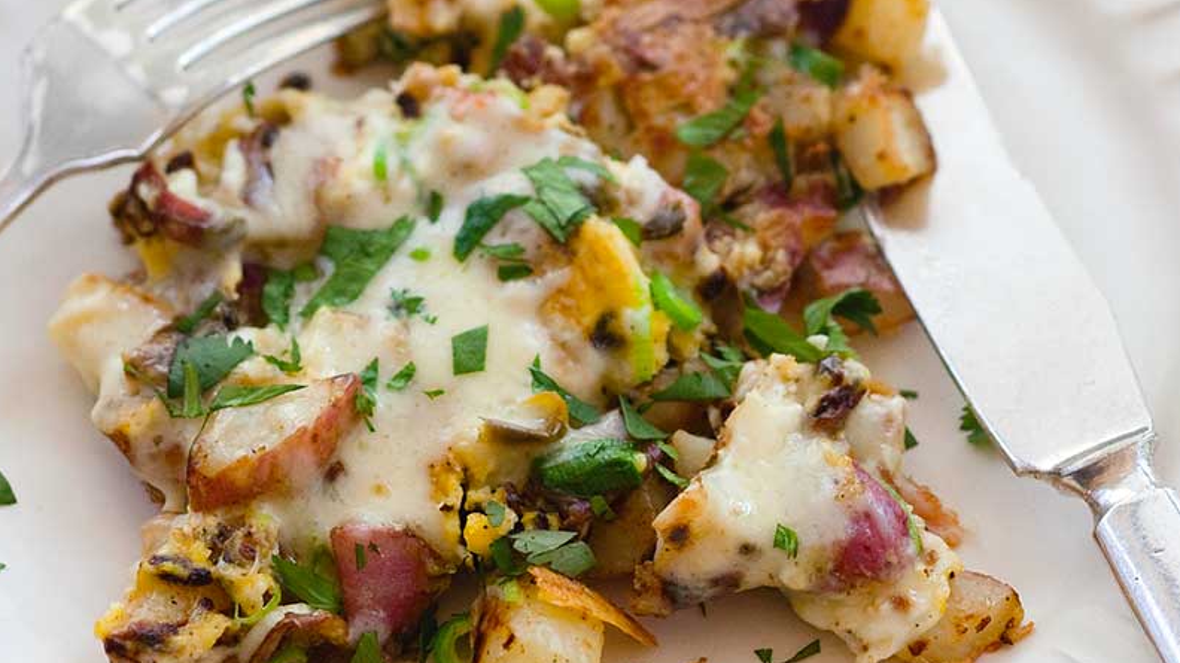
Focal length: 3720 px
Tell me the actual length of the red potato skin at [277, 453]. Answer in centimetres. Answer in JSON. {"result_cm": 2.8}
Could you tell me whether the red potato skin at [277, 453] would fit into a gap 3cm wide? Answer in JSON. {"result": true}
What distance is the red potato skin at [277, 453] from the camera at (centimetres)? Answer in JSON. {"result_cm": 51.9}
